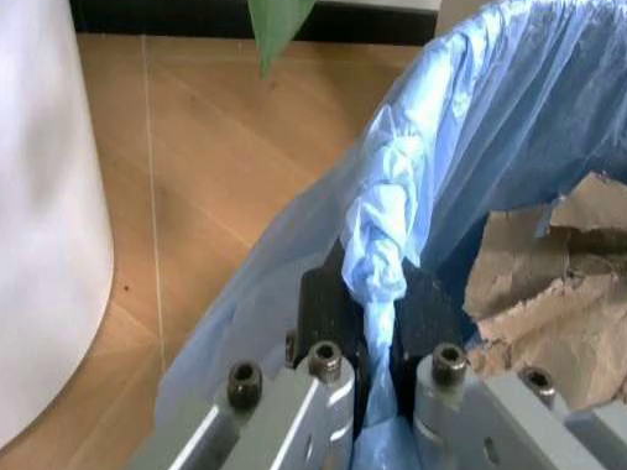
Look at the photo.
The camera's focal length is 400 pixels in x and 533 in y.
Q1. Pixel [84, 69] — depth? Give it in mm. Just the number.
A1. 652

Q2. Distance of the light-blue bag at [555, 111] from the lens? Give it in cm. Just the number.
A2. 17.3

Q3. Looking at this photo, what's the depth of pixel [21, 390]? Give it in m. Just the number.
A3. 0.368

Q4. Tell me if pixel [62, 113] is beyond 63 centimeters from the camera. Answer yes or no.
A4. no

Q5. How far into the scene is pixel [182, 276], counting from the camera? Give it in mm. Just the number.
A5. 514

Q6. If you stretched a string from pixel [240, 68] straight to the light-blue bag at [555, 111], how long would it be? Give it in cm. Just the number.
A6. 63.2

